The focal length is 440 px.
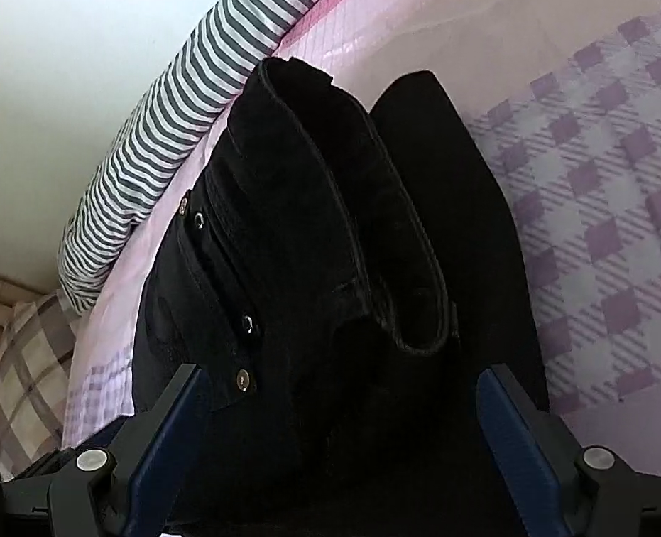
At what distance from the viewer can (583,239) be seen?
0.133m

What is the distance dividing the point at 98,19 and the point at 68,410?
2.307 feet

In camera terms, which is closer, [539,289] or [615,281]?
[615,281]

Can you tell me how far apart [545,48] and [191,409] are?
0.654 feet

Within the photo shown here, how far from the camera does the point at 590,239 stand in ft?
0.428

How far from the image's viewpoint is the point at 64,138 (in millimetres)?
683

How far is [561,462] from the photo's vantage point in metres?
0.069

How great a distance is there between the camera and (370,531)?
0.142m

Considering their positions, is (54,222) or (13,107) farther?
(54,222)

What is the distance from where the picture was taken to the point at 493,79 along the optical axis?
18.6 cm

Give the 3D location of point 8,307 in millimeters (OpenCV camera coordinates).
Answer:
(-965, 122, 1052)

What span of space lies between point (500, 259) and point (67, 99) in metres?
0.756

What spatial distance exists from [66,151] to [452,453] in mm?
846

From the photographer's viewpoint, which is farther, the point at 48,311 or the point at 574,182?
the point at 48,311

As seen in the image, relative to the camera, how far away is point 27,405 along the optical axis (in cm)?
76.9

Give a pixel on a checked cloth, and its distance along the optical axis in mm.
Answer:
[25,385], 792 mm

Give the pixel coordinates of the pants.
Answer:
(344, 314)

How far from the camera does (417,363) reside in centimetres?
13.5

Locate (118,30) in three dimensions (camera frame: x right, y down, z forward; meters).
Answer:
(-0.319, -0.351, 0.528)
